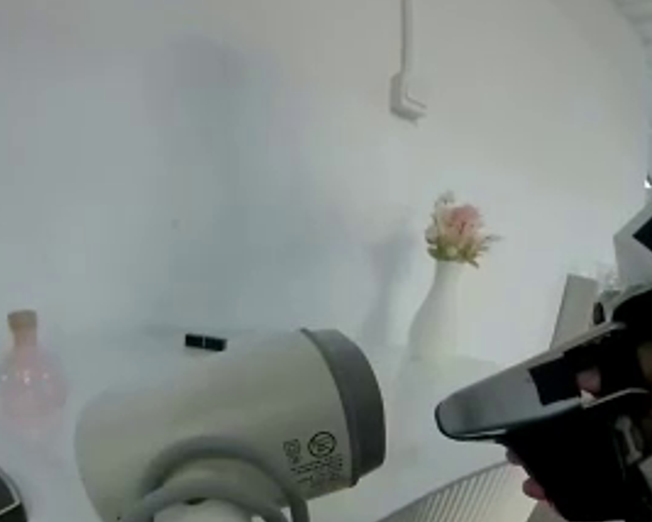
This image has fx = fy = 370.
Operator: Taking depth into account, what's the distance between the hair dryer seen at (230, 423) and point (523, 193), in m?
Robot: 1.360 meters
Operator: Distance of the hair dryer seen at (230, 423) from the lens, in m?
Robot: 0.104 meters
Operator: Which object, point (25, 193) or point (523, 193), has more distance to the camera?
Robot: point (523, 193)
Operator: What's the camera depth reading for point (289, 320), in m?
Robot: 0.811 meters
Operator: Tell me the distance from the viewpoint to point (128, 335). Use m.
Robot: 0.596 meters
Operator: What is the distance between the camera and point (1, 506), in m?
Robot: 0.129 meters
